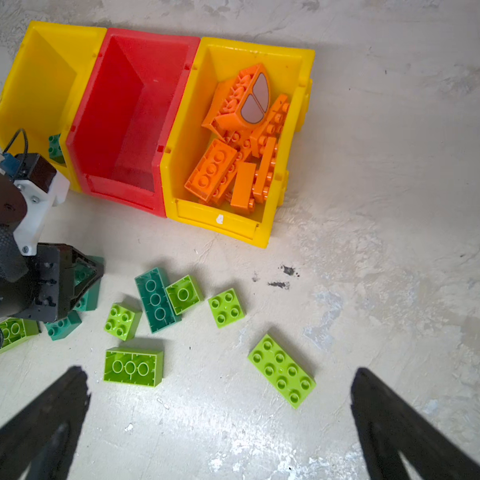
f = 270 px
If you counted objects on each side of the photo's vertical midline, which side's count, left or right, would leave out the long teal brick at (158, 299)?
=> Right.
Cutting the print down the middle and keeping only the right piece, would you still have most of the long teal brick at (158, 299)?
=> No.
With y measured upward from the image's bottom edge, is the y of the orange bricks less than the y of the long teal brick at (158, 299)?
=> No.
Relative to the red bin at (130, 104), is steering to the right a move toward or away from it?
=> Away from.
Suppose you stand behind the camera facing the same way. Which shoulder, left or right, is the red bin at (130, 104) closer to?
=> Left.
